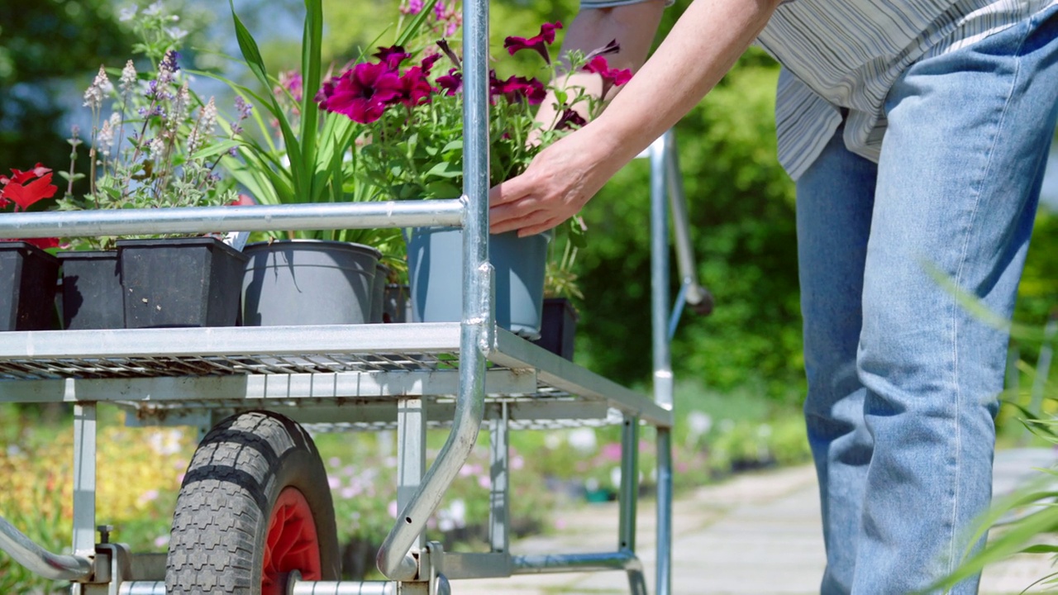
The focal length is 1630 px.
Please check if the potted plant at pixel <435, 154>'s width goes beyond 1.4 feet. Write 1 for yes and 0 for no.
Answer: 0
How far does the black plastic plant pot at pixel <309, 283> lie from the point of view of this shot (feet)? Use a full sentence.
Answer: The range from the camera to the black plastic plant pot at pixel <309, 283> is 6.2 feet.
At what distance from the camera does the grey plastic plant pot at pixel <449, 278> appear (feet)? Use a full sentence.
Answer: The grey plastic plant pot at pixel <449, 278> sits 6.1 feet from the camera.
